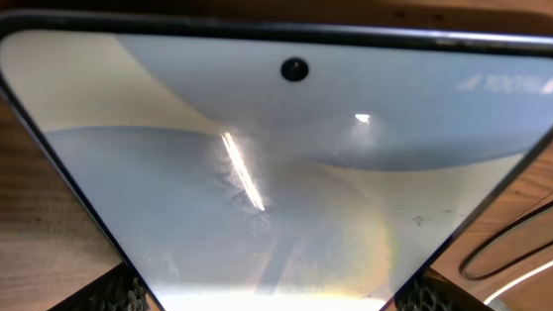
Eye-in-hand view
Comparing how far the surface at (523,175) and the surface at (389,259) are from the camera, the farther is the surface at (523,175).
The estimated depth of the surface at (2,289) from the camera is 8.4cm.
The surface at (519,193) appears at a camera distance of 18.7cm.
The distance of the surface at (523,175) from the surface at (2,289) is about 21.9cm.
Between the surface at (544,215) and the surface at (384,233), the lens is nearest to the surface at (384,233).
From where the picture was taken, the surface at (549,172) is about 17.8cm away.
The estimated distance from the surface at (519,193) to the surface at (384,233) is 16.6cm.
